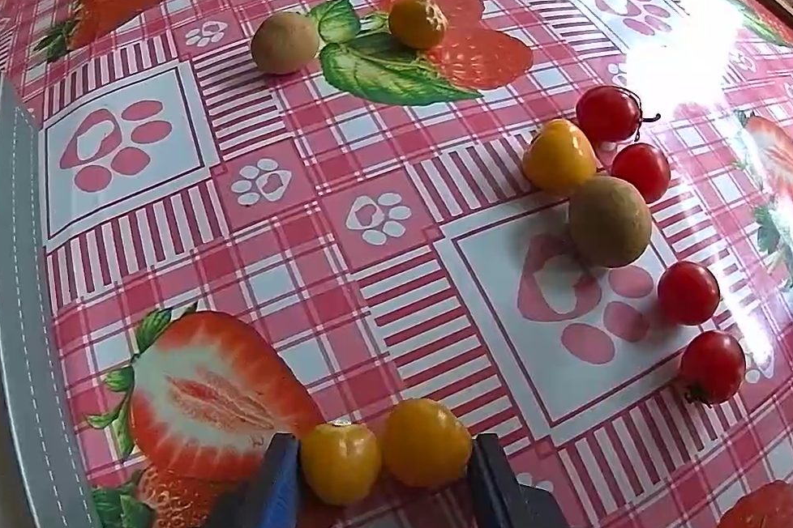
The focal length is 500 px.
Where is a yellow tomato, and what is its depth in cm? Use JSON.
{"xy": [422, 443], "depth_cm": 11.0}
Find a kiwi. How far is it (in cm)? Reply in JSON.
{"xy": [612, 223], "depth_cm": 12.8}
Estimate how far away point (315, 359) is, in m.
0.135
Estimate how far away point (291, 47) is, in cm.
15.7
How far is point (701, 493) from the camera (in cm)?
12.1
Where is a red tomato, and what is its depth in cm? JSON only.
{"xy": [688, 289], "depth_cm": 12.8}
